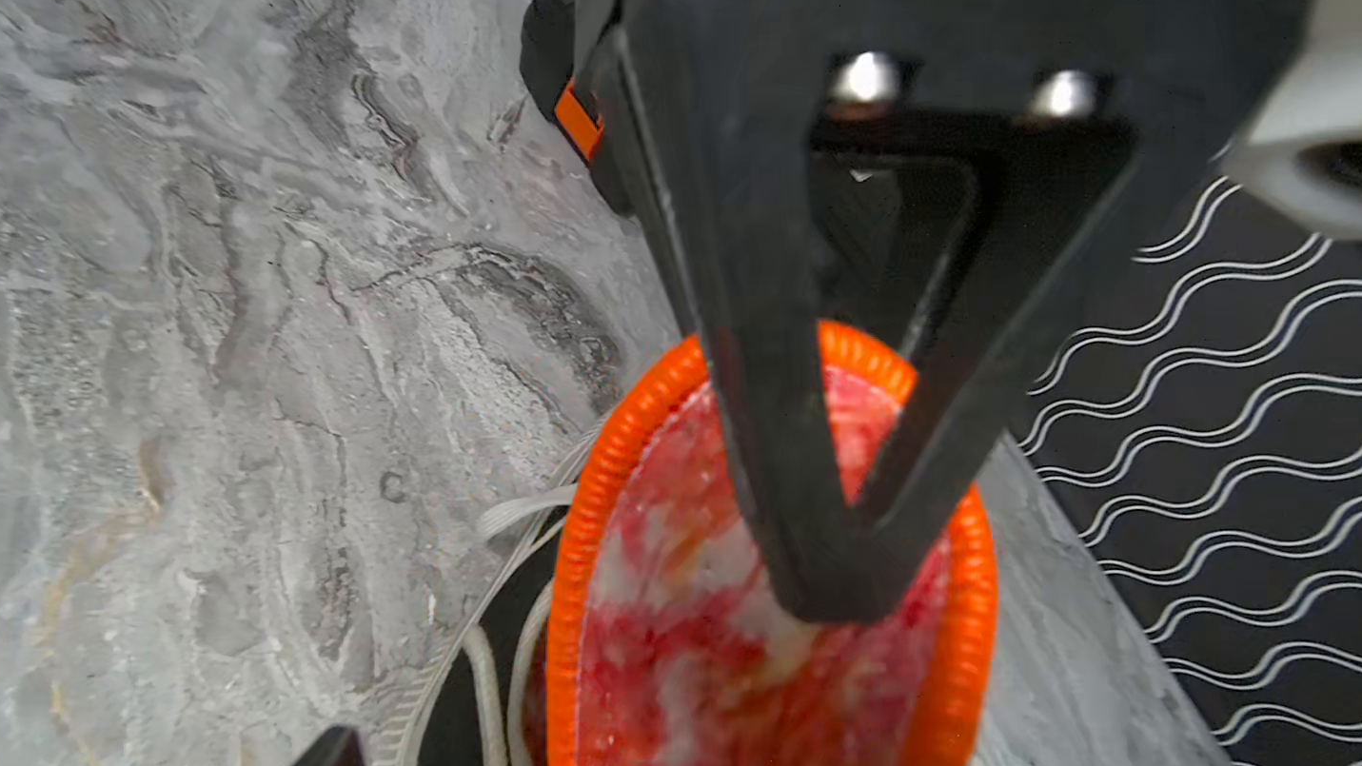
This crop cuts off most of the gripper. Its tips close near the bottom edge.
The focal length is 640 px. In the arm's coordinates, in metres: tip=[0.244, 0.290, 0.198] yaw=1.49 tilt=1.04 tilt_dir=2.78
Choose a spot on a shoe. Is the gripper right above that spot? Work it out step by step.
Shoe: at (459, 749)
Spot straight below the gripper: (568, 764)
Error right in the image ≈ 0.011 m (measured in the arm's xy plane; from this camera angle, the point appears left of the landing spot)
Error up in the image ≈ 0.006 m
Image right, in the arm's axes = (cos(yaw), sin(yaw)) = (cos(1.49), sin(1.49)) = (0.081, 0.997)
Image up, in the arm's axes = (-sin(yaw), cos(yaw)) = (-0.997, 0.081)
Move = error right * image right + error up * image up = 0.011 * (0.081, 0.997) + 0.006 * (-0.997, 0.081) = (-0.005, 0.011) m
Target = tip + move = (0.244, 0.290) + (-0.005, 0.011) = (0.239, 0.301) m
Length of the move = sqrt((-0.005)^2 + 0.011^2) = 0.012 m
Lined up (within 0.02 m)? 0.012 < 0.02, so yes
